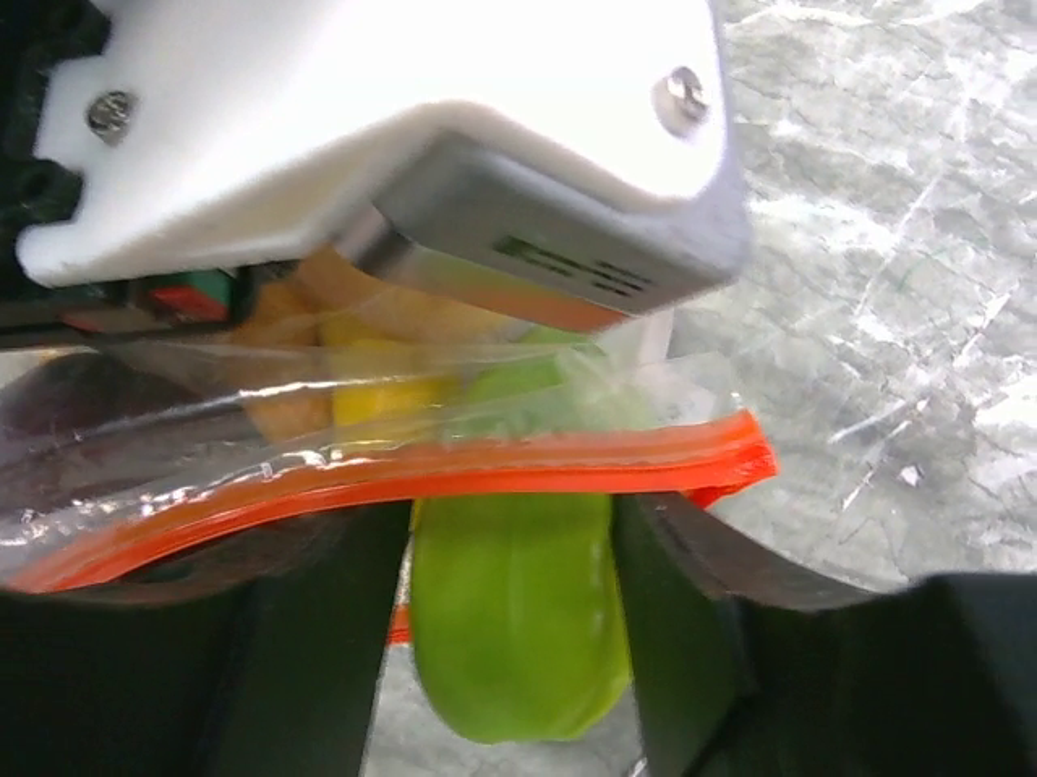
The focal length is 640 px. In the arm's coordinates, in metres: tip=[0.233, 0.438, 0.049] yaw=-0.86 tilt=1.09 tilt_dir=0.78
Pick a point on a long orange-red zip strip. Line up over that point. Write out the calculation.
Long orange-red zip strip: pixel (486, 470)
Where the gripper would land: (508, 464)
Offset right in the image ≈ 0.001 m
Offset up in the image ≈ -0.003 m
Image right, in the arm's axes = (cos(yaw), sin(yaw)) = (cos(-0.86), sin(-0.86)) = (0.652, -0.758)
Image up, in the arm's axes = (-sin(yaw), cos(yaw)) = (0.758, 0.652)
Move = offset right × image right + offset up × image up = 0.001 × (0.652, -0.758) + (-0.003) × (0.758, 0.652) = (-0.002, -0.003) m
Target = tip + move = (0.233, 0.438) + (-0.002, -0.003) = (0.231, 0.435) m
Distance to move = √((-0.002)² + (-0.003)²) = 0.004 m
Lined up already (within 0.02 m)? 0.004 < 0.02, so yes
